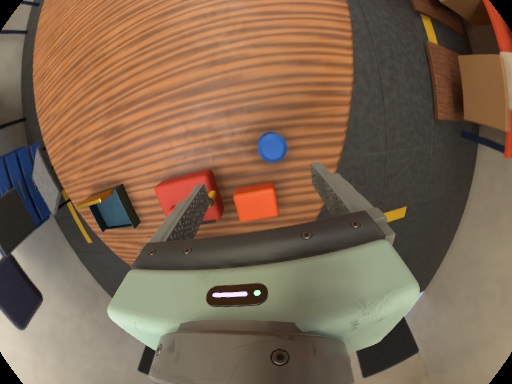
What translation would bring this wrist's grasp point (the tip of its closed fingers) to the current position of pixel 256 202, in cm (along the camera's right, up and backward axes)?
(-0.1, -3.0, -19.7)

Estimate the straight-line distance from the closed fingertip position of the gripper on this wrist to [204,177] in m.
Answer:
0.198

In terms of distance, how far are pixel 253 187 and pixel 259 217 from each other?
67mm

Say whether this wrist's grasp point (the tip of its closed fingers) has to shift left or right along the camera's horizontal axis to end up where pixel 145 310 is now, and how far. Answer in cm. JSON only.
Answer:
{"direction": "left", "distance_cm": 3.9}

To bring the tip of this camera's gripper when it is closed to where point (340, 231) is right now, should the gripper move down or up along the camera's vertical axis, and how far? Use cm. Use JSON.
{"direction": "down", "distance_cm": 2.4}

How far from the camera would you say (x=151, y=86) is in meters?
0.315

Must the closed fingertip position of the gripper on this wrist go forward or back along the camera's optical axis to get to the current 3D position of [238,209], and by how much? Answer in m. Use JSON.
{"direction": "forward", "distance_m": 0.206}

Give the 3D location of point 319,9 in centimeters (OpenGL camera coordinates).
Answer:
(13.8, 39.5, -23.4)

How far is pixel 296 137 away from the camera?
365 millimetres

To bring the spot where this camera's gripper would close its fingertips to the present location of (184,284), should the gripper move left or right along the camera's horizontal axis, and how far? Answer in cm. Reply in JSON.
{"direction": "left", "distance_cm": 2.7}

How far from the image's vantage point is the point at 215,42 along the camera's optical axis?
27.9cm

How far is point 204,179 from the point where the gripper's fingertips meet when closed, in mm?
197

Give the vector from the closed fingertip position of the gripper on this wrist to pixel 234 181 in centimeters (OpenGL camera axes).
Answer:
(-5.1, 1.5, -22.4)

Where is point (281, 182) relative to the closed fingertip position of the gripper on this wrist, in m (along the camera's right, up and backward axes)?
(0.055, 0.013, -0.223)

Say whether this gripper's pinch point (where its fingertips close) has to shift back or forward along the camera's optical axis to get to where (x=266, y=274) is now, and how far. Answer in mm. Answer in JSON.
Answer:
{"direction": "back", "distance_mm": 132}

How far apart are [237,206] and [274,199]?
0.080 meters

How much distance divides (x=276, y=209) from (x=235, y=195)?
3.66 inches

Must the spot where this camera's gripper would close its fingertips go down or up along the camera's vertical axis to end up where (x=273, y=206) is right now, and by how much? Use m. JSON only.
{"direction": "down", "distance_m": 0.039}

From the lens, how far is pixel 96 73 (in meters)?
0.281

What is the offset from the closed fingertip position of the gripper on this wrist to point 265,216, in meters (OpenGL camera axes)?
(0.019, -0.062, -0.212)
